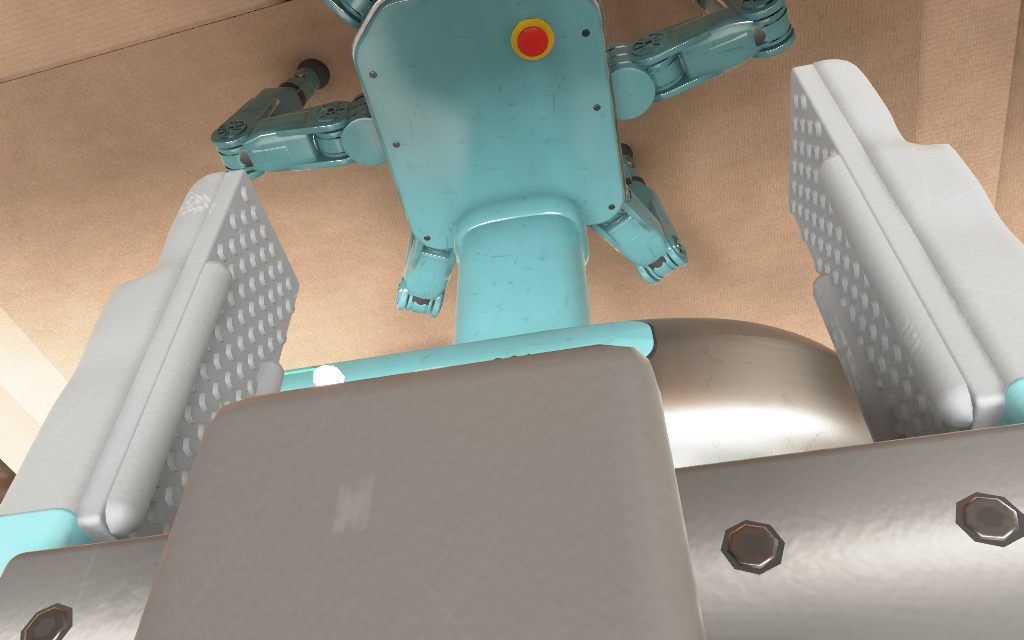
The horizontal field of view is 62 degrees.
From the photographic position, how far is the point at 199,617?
0.05 m

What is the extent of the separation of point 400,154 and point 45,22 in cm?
56.0

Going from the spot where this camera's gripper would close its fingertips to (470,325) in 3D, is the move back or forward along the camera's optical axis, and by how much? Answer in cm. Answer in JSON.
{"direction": "forward", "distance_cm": 77.4}

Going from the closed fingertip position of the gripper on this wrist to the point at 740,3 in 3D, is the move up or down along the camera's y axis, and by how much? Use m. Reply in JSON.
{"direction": "up", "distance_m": 0.333}

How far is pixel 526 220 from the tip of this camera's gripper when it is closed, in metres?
0.90

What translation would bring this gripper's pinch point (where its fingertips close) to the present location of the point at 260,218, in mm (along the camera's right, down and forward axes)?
(-47, 6, -2)

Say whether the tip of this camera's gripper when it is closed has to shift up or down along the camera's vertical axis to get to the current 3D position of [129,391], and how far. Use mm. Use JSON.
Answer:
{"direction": "down", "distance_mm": 34}

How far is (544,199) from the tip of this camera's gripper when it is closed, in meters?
0.92

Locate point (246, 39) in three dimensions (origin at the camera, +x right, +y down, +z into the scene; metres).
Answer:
(-0.366, -0.387, 1.183)

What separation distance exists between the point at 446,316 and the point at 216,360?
1398 mm

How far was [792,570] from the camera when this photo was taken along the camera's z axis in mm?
65

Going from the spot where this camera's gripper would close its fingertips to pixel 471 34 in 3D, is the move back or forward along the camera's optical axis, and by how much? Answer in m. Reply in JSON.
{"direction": "forward", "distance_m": 0.776}

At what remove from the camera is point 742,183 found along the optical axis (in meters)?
1.34

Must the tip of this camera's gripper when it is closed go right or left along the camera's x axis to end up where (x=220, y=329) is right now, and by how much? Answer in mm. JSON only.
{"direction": "left", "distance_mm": 47}

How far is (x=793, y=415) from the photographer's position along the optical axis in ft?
1.25

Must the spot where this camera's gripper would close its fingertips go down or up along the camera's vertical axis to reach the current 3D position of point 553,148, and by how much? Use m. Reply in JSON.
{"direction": "up", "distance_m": 0.181}

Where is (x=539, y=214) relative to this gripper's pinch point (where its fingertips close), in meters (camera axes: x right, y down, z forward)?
(0.032, -0.105, 0.894)

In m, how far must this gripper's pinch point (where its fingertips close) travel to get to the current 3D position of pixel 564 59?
0.84

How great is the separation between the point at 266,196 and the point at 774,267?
2.780 feet

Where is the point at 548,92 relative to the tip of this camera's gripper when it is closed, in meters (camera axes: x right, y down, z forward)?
(0.040, -0.235, 0.822)
